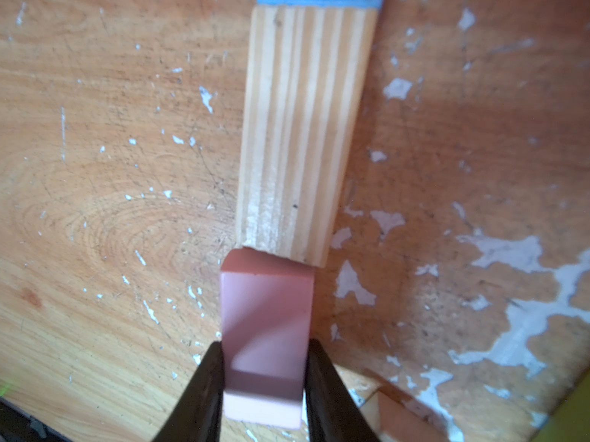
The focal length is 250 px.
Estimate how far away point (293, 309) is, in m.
0.079
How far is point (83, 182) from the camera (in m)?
0.115
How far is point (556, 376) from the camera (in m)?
0.077
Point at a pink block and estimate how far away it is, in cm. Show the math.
Position in the image: (267, 285)
Opposite edges: (222, 334), (308, 341)
Size in pixels = √((308 - 222)² + (341 - 334)²) = 86 px
Physical size ≈ 2.8 cm
Distance = focal length · physical size / size in pixels = 250 · 2.8 / 86 = 8.1 cm
